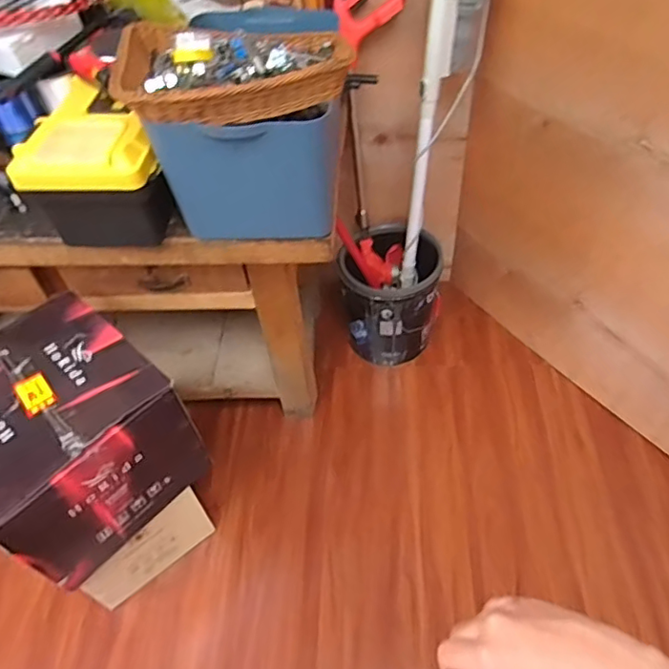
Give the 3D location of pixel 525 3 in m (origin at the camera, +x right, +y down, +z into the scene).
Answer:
(0.412, -0.716, 1.091)

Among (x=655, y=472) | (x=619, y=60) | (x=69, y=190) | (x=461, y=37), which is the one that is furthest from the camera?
(x=655, y=472)

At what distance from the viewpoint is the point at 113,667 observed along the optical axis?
4.334ft

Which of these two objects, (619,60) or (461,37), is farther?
(461,37)

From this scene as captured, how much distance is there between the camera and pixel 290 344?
140.0 centimetres

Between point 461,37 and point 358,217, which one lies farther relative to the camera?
point 358,217

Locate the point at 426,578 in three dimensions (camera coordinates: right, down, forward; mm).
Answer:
(229, 581, 1391)

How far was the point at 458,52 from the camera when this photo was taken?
1.170 m

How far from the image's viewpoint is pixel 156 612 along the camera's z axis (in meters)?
1.384

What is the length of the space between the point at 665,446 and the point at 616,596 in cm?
42.2

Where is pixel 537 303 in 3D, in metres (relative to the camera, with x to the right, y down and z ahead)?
(0.620, -0.097, 1.623)

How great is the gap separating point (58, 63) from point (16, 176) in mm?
295

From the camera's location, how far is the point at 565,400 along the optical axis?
1641mm

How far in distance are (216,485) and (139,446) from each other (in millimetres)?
539

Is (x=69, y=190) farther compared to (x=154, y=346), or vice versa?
(x=154, y=346)

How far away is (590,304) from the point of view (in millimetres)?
1457

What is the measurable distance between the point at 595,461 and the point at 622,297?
1.543 feet

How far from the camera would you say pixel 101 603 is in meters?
1.340

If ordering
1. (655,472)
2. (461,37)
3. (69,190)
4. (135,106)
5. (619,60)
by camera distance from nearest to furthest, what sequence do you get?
(135,106) → (69,190) → (619,60) → (461,37) → (655,472)

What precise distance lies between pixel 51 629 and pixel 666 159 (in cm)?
165.0

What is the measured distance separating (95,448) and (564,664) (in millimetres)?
819

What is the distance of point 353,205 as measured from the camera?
154.1cm

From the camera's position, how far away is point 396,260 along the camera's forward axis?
1.636 meters
